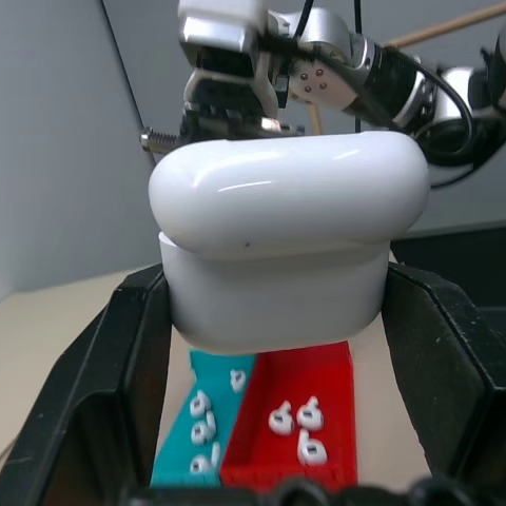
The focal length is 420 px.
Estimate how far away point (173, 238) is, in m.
0.076
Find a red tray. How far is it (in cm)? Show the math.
Position in the image: (261, 458)
Edge pixels: (237, 420), (353, 415)
Apparent size = sqrt((353 - 237)^2 + (420 - 415)^2) = 116 px
Actual size: about 7.9 cm
Distance from the camera = focal length * actual size / apparent size = 420 * 7.9 / 116 = 28.6 cm
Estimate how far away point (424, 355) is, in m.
0.075
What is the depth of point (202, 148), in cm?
7.6
